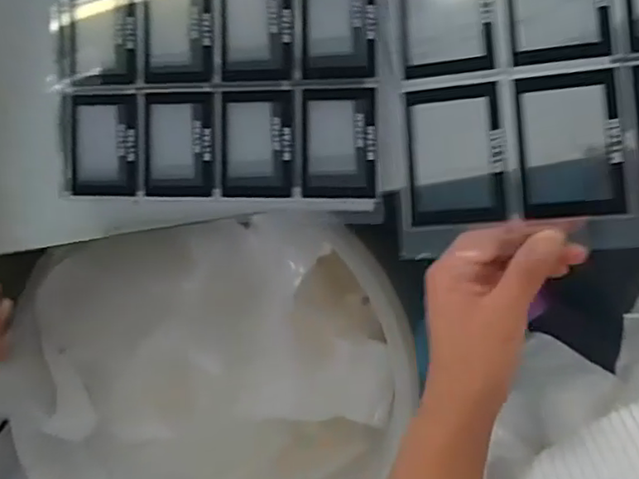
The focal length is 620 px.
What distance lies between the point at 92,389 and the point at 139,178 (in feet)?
1.58

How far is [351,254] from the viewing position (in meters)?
0.72

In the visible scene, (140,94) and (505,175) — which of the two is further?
(140,94)

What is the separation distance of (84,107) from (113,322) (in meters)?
0.44

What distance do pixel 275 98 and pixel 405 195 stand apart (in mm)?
163

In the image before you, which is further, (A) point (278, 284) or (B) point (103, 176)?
(A) point (278, 284)

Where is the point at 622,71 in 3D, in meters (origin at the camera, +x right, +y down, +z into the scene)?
(0.175, -0.097, 0.339)

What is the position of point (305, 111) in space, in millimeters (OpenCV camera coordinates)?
(-11, -101, 487)

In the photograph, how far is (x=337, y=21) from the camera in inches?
18.52

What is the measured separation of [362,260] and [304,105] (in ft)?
0.88

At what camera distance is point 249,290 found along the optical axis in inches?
33.63

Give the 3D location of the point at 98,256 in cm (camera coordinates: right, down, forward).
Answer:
(-29.2, 2.0, 87.0)

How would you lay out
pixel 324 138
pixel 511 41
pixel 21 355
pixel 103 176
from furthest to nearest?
pixel 21 355, pixel 103 176, pixel 324 138, pixel 511 41

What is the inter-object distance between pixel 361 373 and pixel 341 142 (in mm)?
481

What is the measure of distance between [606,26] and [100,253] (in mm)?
711

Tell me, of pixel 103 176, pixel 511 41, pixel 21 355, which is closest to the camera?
pixel 511 41

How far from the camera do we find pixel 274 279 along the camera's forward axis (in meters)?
0.86

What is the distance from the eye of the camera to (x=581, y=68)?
347 millimetres

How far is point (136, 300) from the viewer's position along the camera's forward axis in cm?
90.6

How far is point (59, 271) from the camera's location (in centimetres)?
84.8

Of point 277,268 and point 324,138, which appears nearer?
point 324,138

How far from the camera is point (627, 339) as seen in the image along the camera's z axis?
1.459ft

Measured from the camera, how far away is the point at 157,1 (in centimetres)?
50.9
